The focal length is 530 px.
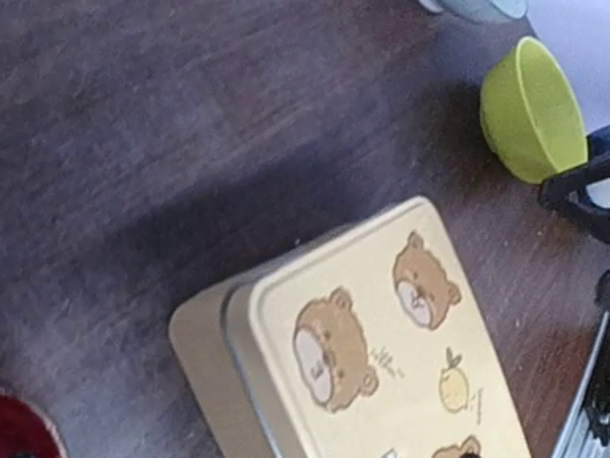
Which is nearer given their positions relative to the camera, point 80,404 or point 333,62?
point 80,404

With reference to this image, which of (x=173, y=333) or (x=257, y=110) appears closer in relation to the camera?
(x=173, y=333)

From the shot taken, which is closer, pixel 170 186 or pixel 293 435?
pixel 293 435

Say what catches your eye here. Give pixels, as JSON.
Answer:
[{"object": "yellow-green bowl", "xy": [531, 106]}]

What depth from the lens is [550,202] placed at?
0.27 metres

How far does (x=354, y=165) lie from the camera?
0.28 m

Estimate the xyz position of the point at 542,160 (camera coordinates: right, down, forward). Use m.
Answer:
(0.161, -0.044, 0.336)

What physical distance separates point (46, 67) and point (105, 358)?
0.11 meters

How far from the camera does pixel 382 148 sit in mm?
298

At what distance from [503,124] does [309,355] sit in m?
0.25

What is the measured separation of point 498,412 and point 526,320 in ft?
0.54

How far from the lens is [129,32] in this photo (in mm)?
208

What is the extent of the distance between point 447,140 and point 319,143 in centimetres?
11.9

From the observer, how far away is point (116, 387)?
0.583ft

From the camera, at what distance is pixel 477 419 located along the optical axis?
0.22 meters

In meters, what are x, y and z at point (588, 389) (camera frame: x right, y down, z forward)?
(0.263, 0.146, 0.432)

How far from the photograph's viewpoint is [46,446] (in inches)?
5.59

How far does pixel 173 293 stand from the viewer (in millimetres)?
200
